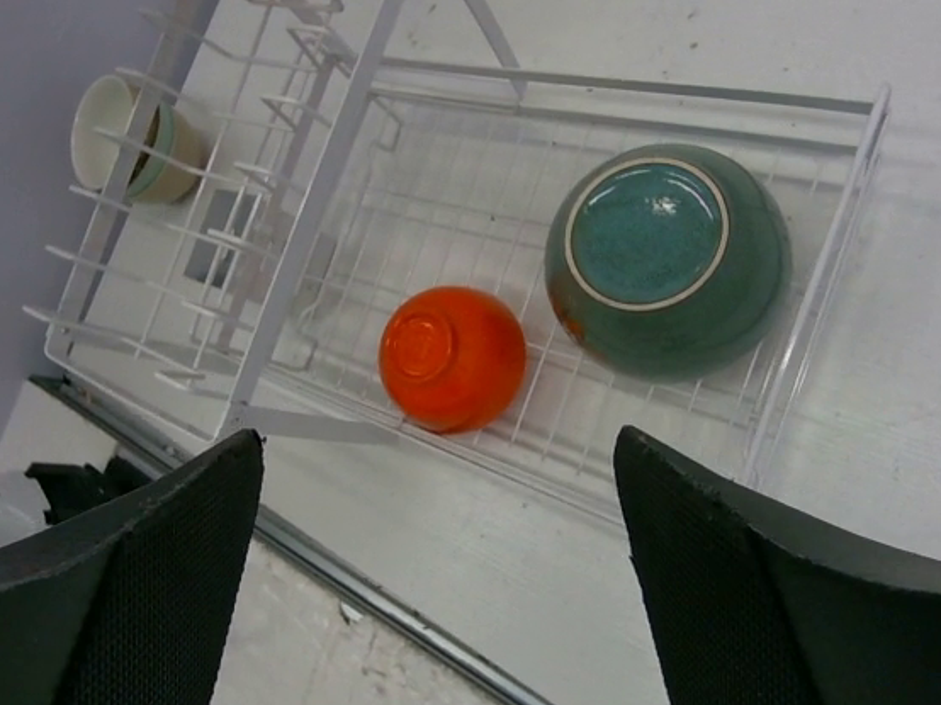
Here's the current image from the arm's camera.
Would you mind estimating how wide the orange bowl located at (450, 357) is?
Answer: 4.1 in
